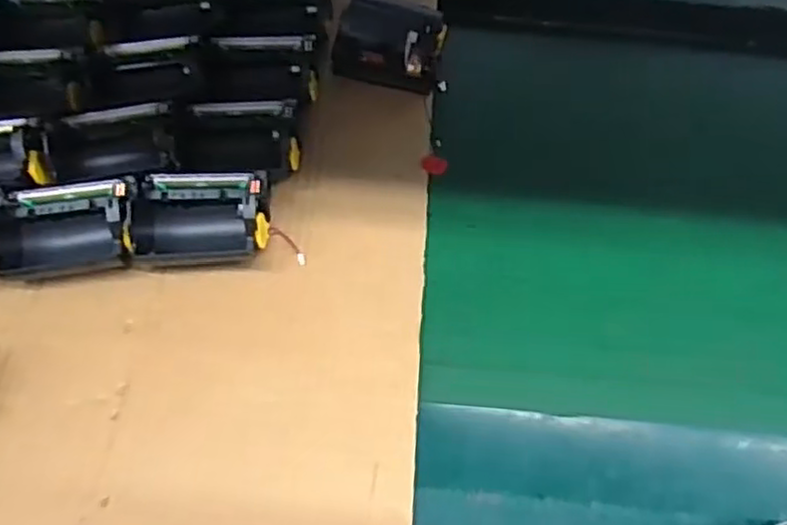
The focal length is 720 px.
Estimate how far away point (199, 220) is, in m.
0.389
